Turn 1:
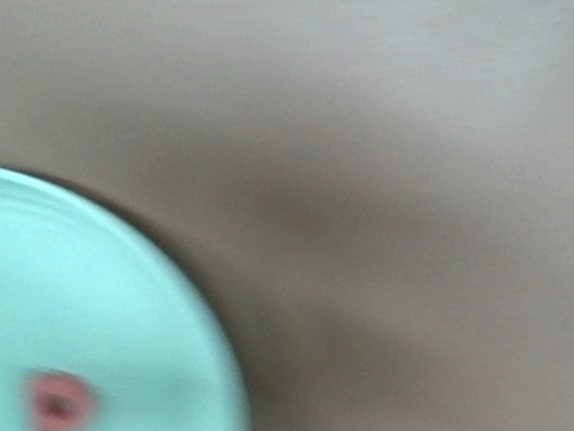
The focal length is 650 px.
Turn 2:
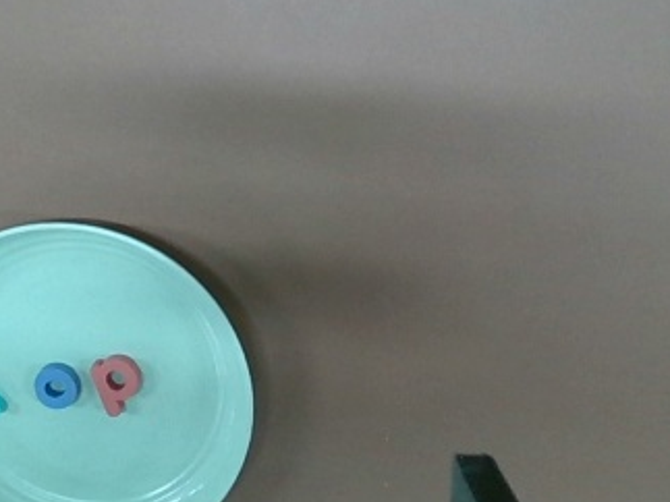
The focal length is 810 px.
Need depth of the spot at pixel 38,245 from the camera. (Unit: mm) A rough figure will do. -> 422 mm
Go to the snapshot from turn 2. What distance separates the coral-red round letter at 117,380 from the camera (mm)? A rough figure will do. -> 451 mm
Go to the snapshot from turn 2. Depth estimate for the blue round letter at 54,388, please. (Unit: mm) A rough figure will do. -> 452 mm
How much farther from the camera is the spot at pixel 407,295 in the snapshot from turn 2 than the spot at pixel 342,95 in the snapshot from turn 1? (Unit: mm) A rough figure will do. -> 204 mm
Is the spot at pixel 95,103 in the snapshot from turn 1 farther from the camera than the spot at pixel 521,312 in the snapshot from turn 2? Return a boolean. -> False
